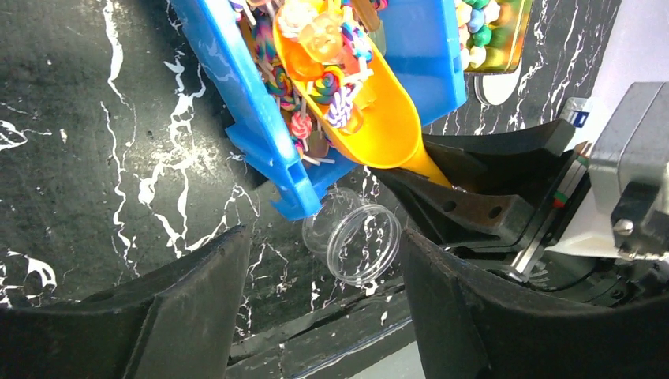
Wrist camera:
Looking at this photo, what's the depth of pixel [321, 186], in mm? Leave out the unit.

282

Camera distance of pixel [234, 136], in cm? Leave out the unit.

26.0

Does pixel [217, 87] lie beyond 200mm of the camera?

yes

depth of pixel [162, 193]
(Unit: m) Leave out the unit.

0.267

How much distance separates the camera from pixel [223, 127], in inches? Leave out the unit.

10.8

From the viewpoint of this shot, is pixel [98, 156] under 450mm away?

yes

